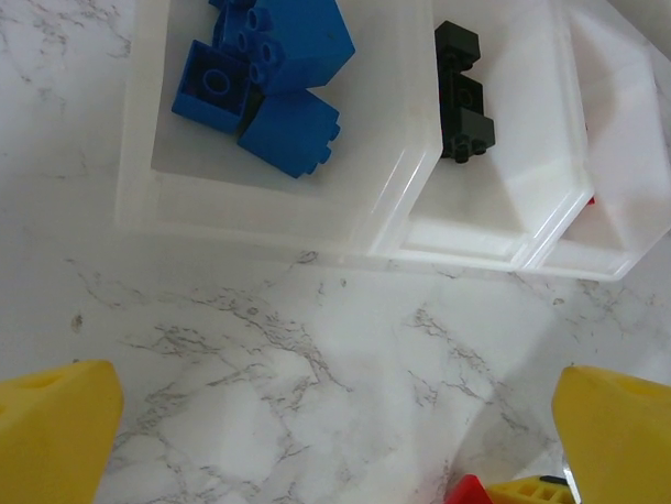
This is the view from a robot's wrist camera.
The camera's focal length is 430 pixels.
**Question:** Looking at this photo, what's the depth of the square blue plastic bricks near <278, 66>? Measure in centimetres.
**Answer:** about 18.9 centimetres

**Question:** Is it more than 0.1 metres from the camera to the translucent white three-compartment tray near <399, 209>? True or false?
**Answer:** true

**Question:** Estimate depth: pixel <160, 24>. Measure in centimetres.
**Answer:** about 14.6 centimetres

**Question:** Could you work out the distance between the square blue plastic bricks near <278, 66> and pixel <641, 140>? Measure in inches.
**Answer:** about 11.6 inches

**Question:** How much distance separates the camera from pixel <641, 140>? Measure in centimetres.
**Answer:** about 32.9 centimetres

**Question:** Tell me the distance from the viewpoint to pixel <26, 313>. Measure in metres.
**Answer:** about 0.173 metres

